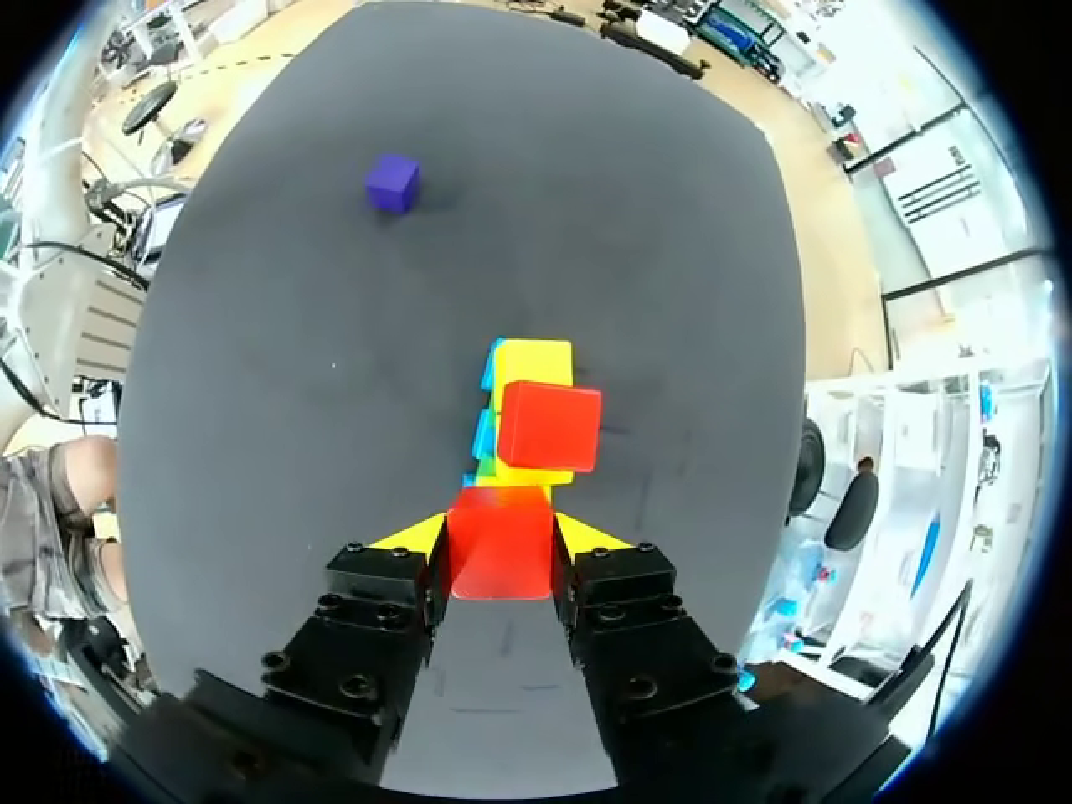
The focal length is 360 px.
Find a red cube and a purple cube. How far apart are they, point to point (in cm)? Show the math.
Red cube: pixel (548, 427), depth ≈ 11.7 cm
Purple cube: pixel (392, 183), depth ≈ 20.1 cm
Difference across the image ≈ 18.0 cm
Depth difference = 20.1 - 11.7 = 8.4 cm
Distance = √(difference across the image² + depth difference²) = √(18.0² + 8.4²) = 19.9 cm
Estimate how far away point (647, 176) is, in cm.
27.3
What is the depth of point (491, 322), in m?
0.23
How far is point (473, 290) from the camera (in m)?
0.23
